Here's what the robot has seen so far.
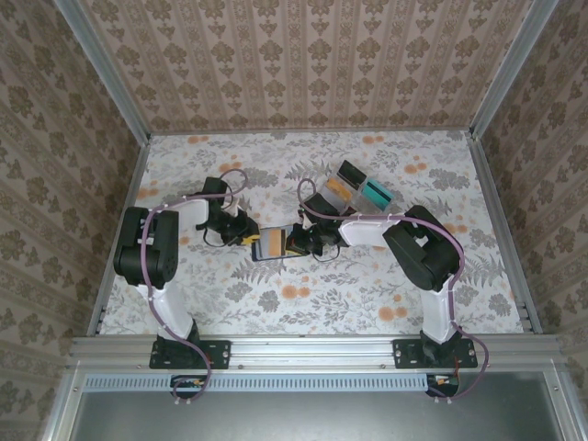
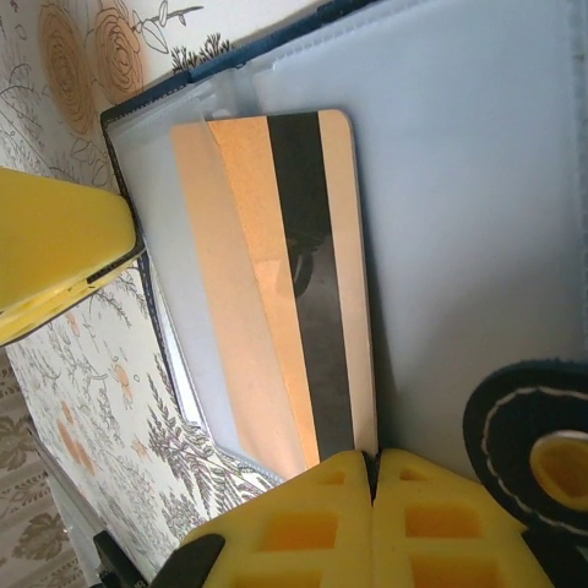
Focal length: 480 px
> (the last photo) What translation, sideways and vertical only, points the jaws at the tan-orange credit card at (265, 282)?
0.022 metres left, 0.032 metres up
